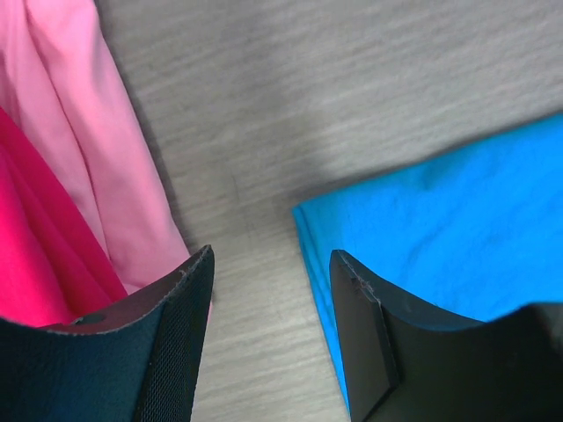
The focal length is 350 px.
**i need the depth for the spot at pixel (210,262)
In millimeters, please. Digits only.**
141

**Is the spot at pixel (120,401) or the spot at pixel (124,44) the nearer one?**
spot at pixel (120,401)

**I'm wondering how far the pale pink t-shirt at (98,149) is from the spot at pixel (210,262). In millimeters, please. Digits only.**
81

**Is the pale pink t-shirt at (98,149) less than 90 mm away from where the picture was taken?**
No.

